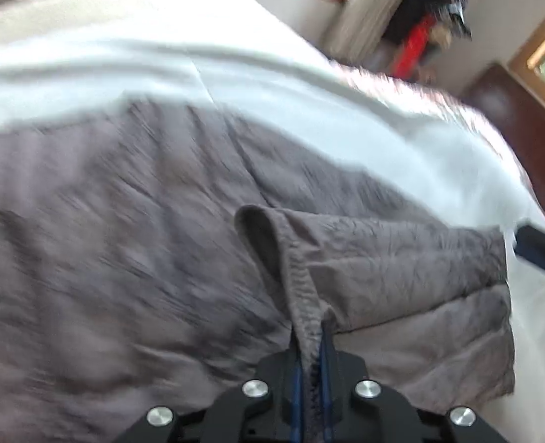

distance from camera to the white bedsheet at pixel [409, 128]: 403mm
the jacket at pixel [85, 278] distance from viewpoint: 139mm
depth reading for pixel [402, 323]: 143mm
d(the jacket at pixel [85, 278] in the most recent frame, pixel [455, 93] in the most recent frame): 2717mm
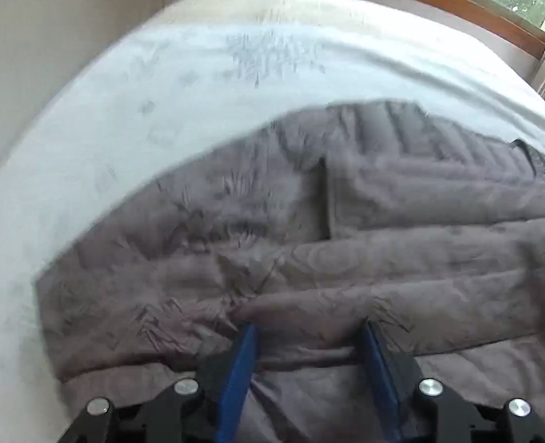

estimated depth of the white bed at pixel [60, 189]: 203mm
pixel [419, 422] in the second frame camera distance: 59mm
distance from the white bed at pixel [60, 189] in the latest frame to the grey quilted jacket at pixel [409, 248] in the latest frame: 251mm
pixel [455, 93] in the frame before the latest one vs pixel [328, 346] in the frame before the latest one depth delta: 1964mm
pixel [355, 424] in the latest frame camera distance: 104mm
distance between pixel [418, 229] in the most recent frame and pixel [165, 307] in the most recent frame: 139mm
